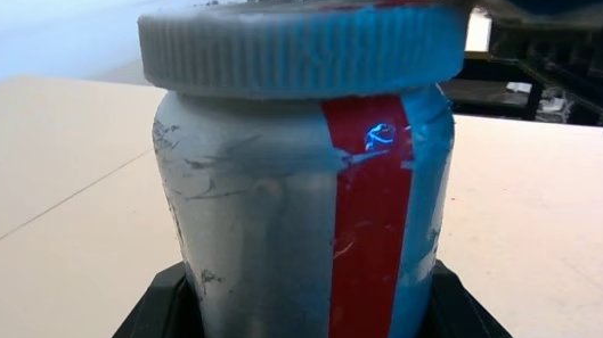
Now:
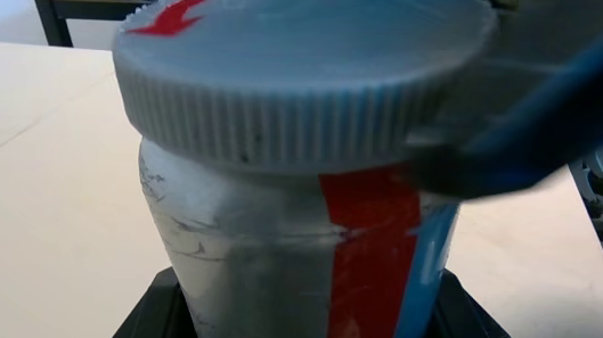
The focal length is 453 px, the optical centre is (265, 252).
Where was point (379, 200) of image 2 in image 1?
moved
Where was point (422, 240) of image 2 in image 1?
on the gripper
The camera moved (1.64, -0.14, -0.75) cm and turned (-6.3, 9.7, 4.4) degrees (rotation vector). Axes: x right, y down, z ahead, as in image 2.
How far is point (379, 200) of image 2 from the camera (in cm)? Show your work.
Same point in image 1: it moved, so can't triangulate
Estimated depth ≈ 6.2 cm
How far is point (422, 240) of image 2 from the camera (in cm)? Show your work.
Same point in image 1: it moves with the camera, so can't triangulate
Estimated depth ≈ 6.7 cm
